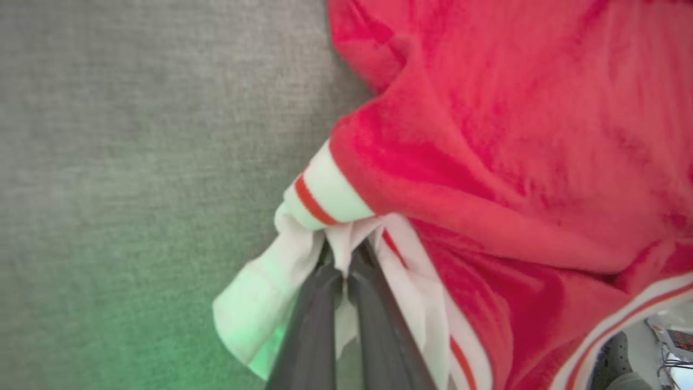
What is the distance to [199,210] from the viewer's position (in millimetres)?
75

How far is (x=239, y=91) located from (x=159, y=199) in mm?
37

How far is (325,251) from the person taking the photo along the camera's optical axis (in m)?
0.09

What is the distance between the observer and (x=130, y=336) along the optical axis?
7.5 centimetres

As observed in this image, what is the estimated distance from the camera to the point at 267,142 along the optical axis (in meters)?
0.08

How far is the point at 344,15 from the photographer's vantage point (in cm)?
8.1

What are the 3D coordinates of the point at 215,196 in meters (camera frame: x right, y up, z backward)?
(-0.038, -0.003, -0.076)

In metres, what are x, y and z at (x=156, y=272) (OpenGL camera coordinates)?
(-0.054, -0.025, -0.075)

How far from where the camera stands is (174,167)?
0.07 meters

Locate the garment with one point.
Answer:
(514,163)

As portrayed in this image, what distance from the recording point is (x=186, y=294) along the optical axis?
78 mm

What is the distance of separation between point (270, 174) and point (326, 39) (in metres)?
0.04

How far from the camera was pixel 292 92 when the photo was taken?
7.9cm

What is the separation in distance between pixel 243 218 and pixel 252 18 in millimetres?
57

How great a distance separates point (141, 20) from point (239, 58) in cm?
2.6
